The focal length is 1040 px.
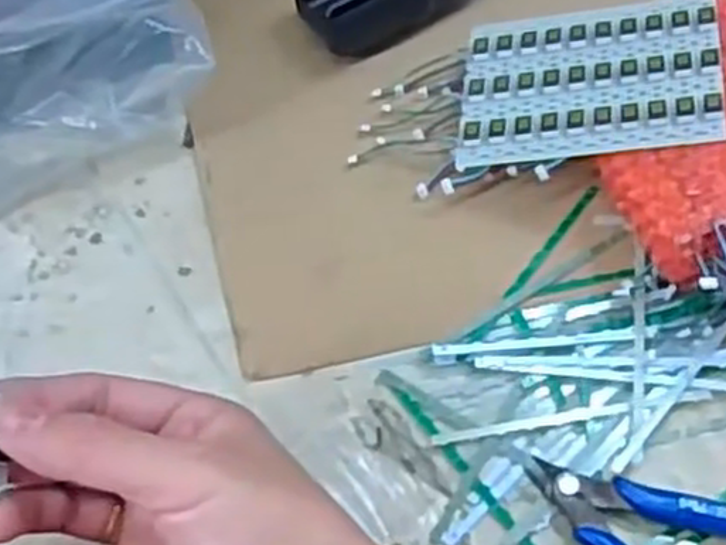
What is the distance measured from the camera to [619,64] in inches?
19.85

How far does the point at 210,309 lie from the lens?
48.1 centimetres

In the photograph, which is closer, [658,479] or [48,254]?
[658,479]

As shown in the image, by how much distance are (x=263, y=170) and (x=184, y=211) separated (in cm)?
4.4

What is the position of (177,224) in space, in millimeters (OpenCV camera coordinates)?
(-88, -23, 505)

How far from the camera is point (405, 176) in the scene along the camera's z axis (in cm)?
51.9

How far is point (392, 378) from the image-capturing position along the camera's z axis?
0.459 metres

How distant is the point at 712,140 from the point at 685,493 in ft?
0.521

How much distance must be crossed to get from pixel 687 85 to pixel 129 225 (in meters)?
0.273

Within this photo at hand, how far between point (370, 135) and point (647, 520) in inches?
9.12

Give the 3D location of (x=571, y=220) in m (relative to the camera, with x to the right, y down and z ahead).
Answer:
(0.103, -0.026, 0.508)

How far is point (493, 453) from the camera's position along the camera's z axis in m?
0.440

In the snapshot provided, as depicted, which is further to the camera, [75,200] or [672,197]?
[75,200]

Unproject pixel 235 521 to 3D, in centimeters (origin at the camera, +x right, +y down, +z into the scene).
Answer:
(-3.8, 7.5, 31.6)

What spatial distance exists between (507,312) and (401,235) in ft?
0.218

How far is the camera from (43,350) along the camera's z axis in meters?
0.463

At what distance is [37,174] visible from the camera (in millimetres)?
520

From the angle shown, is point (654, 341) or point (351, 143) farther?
point (351, 143)

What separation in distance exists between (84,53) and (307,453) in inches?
8.08

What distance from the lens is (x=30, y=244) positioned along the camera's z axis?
0.497 m

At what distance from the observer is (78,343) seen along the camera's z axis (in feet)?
1.533
